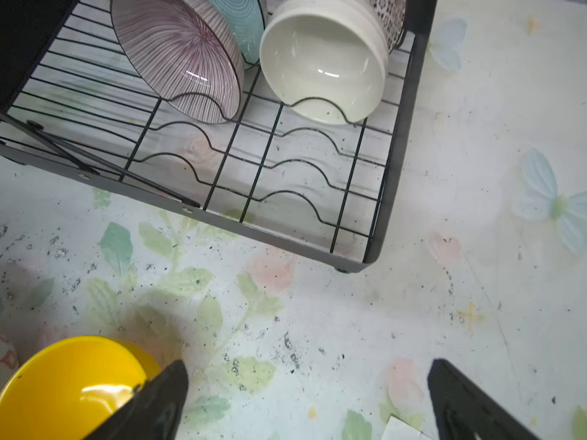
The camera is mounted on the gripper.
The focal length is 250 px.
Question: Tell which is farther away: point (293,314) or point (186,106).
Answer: point (186,106)

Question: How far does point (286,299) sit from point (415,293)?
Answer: 128 millimetres

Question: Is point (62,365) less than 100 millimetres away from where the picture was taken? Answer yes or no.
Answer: no

